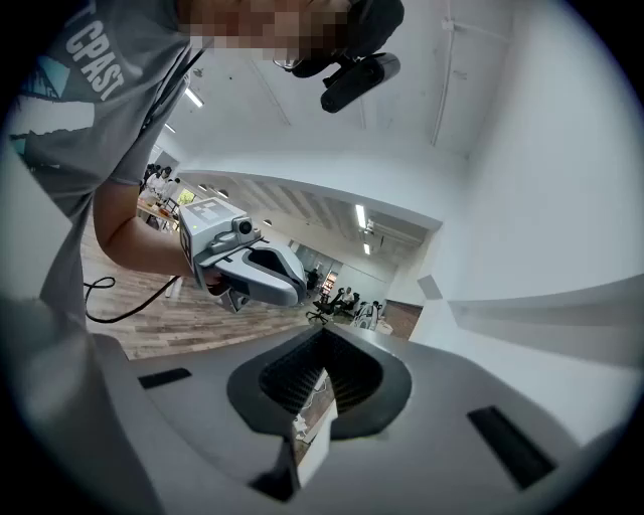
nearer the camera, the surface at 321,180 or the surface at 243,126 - the surface at 321,180
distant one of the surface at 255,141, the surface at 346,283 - the surface at 346,283
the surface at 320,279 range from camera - 5.30 m
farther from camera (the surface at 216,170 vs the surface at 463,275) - the surface at 216,170
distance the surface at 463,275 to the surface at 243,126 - 4.36 m
